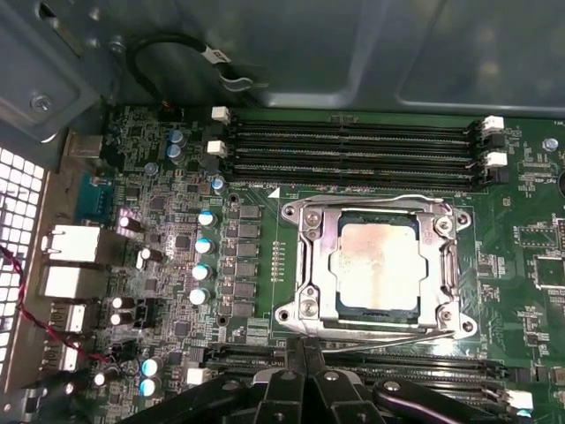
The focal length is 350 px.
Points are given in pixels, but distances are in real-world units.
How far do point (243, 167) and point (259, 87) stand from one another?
0.149 feet

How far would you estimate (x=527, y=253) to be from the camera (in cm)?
18.7

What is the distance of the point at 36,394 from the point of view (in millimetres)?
157

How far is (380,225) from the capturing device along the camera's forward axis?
18.4cm

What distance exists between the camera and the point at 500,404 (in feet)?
0.531

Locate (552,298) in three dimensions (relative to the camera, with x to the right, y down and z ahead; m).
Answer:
(0.142, 0.043, 0.181)

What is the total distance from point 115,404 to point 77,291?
0.063 metres

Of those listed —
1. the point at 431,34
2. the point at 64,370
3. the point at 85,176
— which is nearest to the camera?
the point at 431,34

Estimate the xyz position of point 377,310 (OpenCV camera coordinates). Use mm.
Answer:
(49, 48, 178)

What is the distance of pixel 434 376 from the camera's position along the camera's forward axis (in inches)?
6.76

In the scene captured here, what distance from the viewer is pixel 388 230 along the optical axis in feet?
0.602

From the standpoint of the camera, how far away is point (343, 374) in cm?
11.2

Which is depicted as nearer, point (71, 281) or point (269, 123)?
point (71, 281)

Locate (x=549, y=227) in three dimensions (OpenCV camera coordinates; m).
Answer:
(0.147, 0.006, 0.190)

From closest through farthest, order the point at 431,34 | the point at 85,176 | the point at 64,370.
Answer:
the point at 431,34, the point at 64,370, the point at 85,176

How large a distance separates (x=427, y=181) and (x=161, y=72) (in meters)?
0.155

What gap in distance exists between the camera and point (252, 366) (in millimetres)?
175

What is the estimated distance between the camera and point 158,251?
191 mm

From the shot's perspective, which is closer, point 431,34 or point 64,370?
point 431,34

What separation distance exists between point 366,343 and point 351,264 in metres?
0.041

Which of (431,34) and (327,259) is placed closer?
(431,34)

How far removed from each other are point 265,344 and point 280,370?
7.1 cm

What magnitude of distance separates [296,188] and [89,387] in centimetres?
15.2
